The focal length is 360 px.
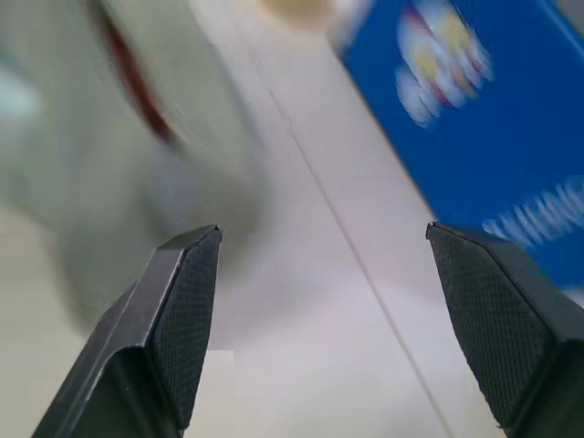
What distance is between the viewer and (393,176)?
407 mm

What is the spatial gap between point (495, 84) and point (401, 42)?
0.353ft

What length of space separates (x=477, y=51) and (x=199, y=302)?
33.9 cm

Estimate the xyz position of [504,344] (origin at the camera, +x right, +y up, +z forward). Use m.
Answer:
(0.041, -0.024, 0.068)

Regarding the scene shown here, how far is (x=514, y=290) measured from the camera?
6.5cm

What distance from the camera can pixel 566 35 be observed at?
264mm

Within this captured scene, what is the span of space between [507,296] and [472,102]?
313 millimetres

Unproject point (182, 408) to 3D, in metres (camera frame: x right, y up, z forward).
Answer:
(-0.020, -0.037, 0.070)

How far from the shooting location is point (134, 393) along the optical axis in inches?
2.32

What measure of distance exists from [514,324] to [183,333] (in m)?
0.06

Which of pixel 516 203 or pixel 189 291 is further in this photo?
pixel 516 203

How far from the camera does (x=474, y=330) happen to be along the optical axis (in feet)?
0.26

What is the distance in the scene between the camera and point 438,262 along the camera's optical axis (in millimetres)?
98

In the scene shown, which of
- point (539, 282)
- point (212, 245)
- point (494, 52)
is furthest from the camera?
point (494, 52)

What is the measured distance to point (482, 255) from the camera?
0.08 meters

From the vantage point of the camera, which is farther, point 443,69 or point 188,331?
point 443,69

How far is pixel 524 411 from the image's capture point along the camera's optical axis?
0.06 m

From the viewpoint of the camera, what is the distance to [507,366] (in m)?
0.07

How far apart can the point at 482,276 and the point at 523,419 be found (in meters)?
0.03

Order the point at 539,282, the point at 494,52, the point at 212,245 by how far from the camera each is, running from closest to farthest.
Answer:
the point at 539,282 → the point at 212,245 → the point at 494,52

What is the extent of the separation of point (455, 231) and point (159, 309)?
0.07m

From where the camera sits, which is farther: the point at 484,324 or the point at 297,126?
the point at 297,126

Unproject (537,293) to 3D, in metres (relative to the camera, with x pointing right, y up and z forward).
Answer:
(0.044, -0.013, 0.063)
